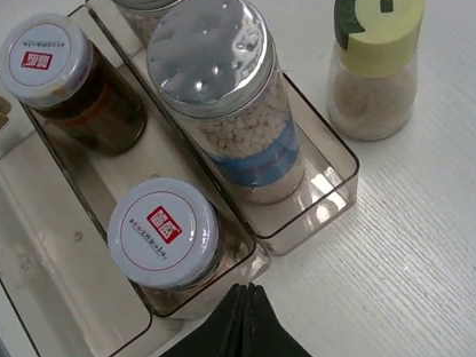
Q1. 33 millimeters wide hole, the white-red lid at x=46, y=55 pass or not
[A] No
[B] Yes
A1. A

Q2. Find which of the yellow-green cap and the white-red lid at x=46, y=55 lies farther from the camera.
[A] the yellow-green cap
[B] the white-red lid
A2. B

Q3. The white-red lid at x=46, y=55 and the yellow-green cap at x=379, y=5: distance?
[A] 338 millimeters
[B] 558 millimeters
[C] 921 millimeters
[D] 205 millimeters
A3. D

